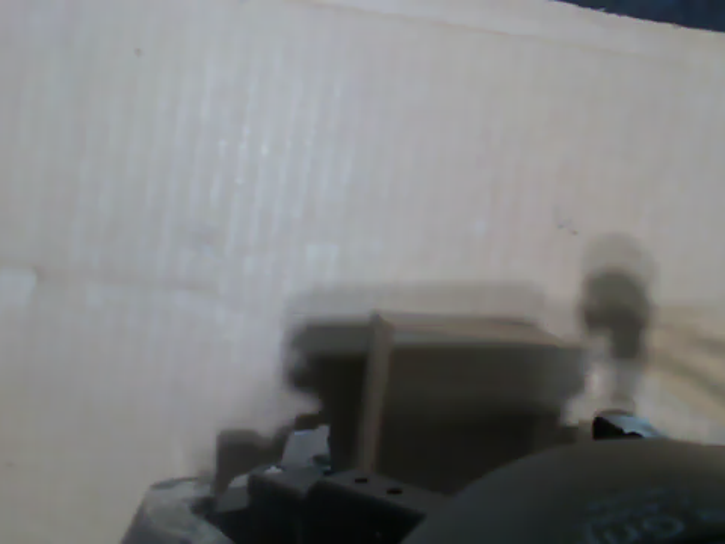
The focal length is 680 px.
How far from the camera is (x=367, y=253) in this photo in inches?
9.60

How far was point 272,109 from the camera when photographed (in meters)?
0.241

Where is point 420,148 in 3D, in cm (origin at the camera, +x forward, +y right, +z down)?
(24.4, 2.1, -4.4)

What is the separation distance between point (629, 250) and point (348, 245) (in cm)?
10.1

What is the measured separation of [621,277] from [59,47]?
0.214 m

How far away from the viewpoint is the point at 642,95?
250mm

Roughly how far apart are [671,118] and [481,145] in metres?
0.069

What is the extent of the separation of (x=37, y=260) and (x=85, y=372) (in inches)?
1.68

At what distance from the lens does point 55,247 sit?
238 mm

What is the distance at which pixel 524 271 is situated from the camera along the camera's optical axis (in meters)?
0.248

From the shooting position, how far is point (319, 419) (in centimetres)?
24.4

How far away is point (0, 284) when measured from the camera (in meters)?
0.237

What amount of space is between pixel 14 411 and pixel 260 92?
0.465 feet

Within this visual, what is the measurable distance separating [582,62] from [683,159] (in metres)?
0.051

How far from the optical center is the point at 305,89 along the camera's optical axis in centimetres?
24.1

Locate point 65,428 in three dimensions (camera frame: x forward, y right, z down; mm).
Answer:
(239, -105, 55)

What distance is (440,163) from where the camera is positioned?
24.5 cm

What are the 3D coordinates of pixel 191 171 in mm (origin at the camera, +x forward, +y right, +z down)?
(240, -60, -35)
